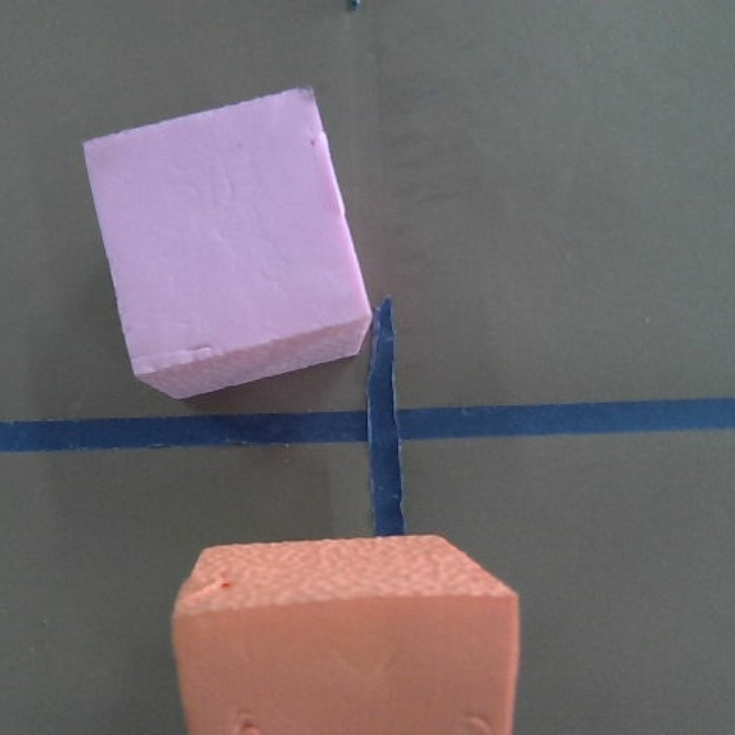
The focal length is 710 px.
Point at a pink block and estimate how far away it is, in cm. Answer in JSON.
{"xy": [228, 261], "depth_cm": 17.2}
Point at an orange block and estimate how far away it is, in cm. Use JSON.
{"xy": [345, 637], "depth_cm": 11.8}
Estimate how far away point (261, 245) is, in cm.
17.2
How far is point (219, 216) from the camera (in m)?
0.17
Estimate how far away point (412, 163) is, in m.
0.24
